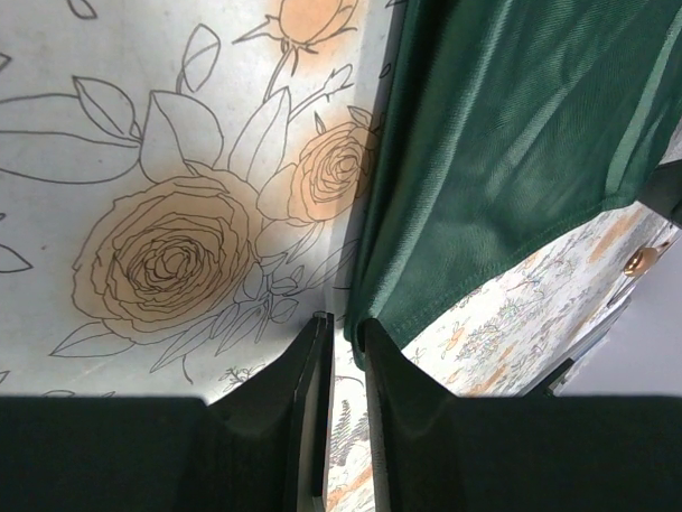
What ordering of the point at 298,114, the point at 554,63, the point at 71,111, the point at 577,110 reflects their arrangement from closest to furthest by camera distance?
the point at 71,111, the point at 298,114, the point at 554,63, the point at 577,110

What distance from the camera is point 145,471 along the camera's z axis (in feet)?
0.103

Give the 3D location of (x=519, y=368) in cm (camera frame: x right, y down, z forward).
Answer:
(16.8, 10.6, 44.6)

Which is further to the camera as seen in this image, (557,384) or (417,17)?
(557,384)

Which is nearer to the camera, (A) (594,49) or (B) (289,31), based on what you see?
(B) (289,31)

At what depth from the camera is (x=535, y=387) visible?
614mm

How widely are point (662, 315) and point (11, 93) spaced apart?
0.921 m

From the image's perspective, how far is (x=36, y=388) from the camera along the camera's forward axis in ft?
0.307

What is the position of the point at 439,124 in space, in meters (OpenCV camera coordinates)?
(0.024, -0.032, 0.118)

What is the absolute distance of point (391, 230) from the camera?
0.133 metres

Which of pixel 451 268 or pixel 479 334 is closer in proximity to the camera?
pixel 451 268

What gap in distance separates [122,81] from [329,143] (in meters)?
0.046

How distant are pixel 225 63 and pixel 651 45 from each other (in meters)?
0.183

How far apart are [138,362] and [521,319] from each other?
28.7 centimetres

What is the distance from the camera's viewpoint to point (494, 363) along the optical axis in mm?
364

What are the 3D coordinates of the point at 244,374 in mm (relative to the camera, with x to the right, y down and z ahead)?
(-28, 34, 140)

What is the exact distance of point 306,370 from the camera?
0.098 meters

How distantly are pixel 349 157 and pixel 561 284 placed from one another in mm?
292

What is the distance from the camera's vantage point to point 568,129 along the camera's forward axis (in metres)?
0.179

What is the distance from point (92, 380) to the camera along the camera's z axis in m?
0.102

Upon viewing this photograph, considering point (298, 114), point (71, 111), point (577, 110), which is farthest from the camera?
point (577, 110)

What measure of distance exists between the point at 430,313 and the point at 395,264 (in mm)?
50

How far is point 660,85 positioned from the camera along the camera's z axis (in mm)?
216
